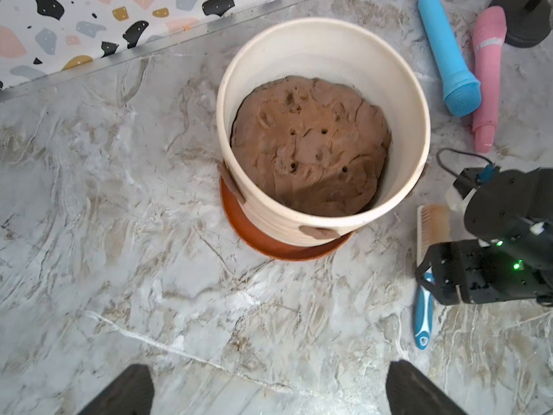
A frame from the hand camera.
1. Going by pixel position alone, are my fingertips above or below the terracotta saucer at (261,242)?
below
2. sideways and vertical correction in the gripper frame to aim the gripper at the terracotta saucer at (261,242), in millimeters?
left by 14 millimeters, down by 114 millimeters
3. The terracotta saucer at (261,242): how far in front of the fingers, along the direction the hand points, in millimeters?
273 millimeters
